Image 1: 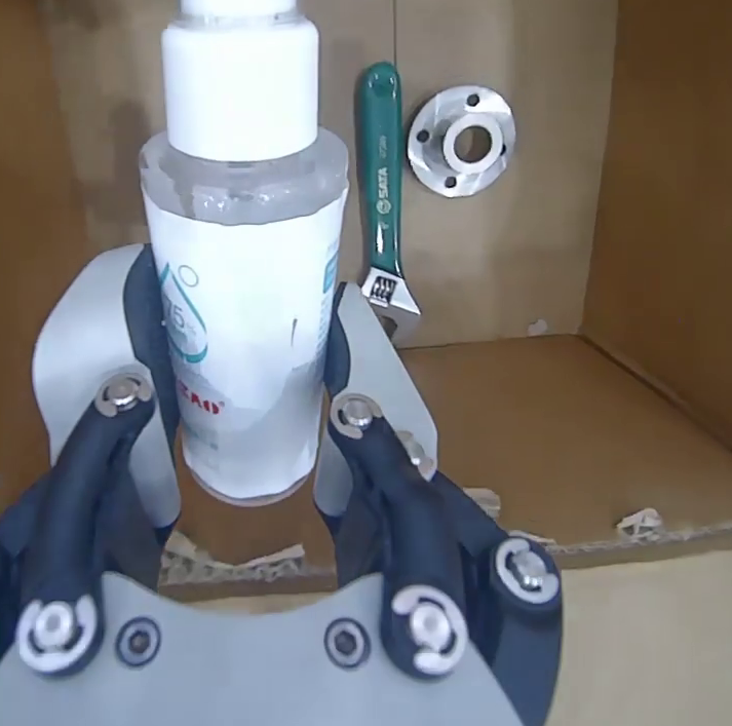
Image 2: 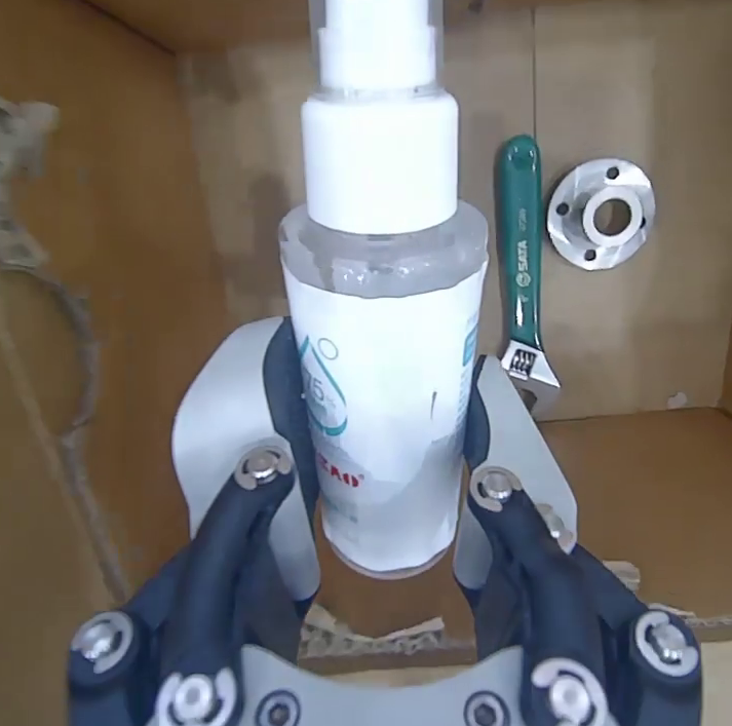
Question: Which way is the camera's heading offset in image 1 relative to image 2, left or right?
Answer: right

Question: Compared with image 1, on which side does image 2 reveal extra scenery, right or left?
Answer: left

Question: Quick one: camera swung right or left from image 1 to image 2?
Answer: left

